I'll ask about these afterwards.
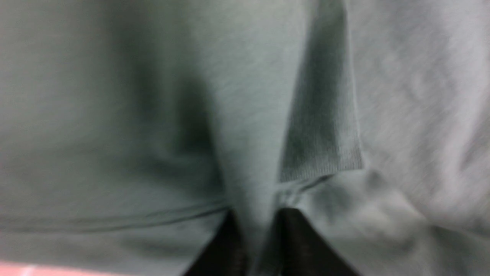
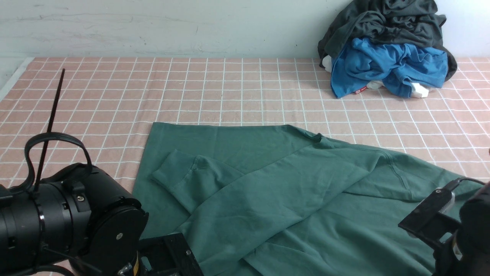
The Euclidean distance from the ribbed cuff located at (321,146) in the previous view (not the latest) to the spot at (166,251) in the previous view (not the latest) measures 67mm.
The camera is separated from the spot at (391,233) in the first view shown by 148mm.
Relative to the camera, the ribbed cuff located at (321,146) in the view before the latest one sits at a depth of 122mm.
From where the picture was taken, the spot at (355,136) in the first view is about 124mm away.
